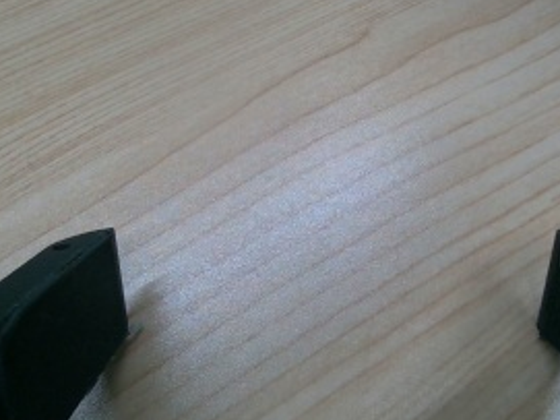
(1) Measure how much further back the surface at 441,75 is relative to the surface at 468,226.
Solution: Around 2.4 cm
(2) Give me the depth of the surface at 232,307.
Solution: Around 9.9 cm
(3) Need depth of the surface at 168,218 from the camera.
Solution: Around 11.0 cm
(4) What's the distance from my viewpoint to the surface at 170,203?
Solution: Around 11.2 cm
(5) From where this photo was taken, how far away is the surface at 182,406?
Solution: Around 8.9 cm
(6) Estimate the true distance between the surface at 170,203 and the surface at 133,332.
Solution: Around 3.2 cm
